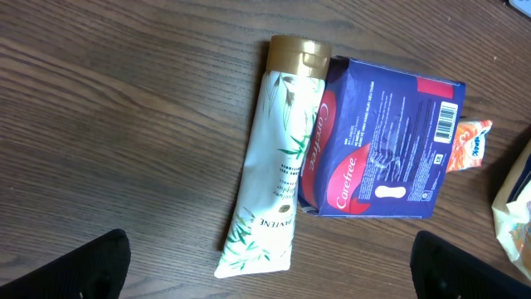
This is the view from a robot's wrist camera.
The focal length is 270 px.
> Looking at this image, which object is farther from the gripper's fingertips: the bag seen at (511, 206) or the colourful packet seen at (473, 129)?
The bag.
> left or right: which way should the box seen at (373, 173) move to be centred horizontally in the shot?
Left.
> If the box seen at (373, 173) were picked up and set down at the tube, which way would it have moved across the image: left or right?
Left.
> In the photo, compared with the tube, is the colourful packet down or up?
Up.
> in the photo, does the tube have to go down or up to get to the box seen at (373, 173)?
Up.
